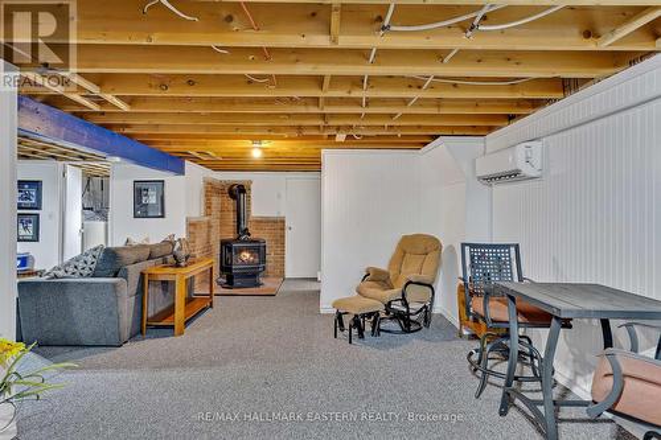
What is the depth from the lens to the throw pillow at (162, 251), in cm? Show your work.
Edge pixels: (150, 251), (173, 248)
Physical size parallel to the image plane ~ 28.4 cm
Size in pixels = sqrt((173 - 150)**2 + (251 - 248)**2) = 23 px
Focal length ~ 370 px
Distance from the camera = focal length * physical size / size in pixels = 370 * 28.4 / 23 = 456.9 cm
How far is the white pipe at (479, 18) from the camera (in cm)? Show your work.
Edge pixels: (487, 4), (468, 38)
Physical size parallel to the image plane ~ 19.8 cm
Size in pixels = sqrt((487 - 468)**2 + (38 - 4)**2) = 39 px
Distance from the camera = focal length * physical size / size in pixels = 370 * 19.8 / 39 = 187.8 cm
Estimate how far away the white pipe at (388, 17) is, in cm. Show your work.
Edge pixels: (390, 3), (384, 33)
Physical size parallel to the image plane ~ 15.8 cm
Size in pixels = sqrt((390 - 384)**2 + (33 - 3)**2) = 31 px
Distance from the camera = focal length * physical size / size in pixels = 370 * 15.8 / 31 = 188.6 cm
